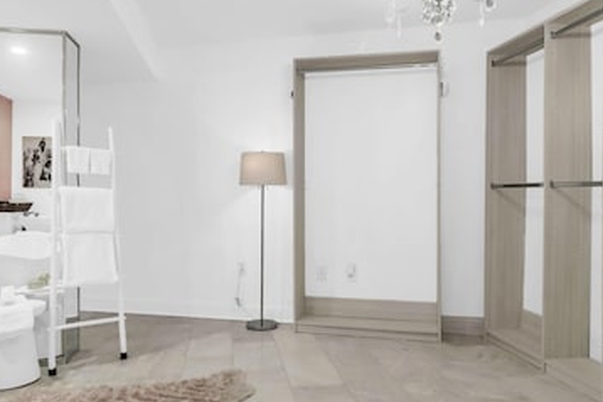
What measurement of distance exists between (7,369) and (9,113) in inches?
65.7

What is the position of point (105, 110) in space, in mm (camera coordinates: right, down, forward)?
(-1814, -840, 4665)

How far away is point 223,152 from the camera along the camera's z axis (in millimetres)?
4444

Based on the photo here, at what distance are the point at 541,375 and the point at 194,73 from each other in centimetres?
356

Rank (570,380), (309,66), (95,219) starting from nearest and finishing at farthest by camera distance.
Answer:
(570,380) → (95,219) → (309,66)

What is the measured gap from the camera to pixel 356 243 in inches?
164

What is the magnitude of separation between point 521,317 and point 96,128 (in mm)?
3962

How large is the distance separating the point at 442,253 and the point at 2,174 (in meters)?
3.19

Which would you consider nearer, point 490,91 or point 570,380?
point 570,380

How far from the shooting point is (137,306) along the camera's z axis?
461 centimetres

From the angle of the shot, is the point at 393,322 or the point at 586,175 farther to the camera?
the point at 393,322

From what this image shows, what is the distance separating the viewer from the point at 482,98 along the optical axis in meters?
3.92

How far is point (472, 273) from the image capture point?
3.94 m

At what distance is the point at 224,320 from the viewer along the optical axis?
4.39 m

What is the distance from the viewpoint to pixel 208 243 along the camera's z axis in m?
4.49

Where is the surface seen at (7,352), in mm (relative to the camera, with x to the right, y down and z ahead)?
(-1630, 841, 2803)

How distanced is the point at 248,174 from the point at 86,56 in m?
1.54

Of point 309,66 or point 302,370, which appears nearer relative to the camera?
point 302,370

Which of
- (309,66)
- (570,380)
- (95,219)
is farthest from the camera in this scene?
(309,66)

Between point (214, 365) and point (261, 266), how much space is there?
1.10m

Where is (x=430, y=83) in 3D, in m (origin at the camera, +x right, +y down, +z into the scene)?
(1.03, -0.94, 4.03)

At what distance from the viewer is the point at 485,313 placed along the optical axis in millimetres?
3774

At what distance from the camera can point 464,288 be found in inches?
155
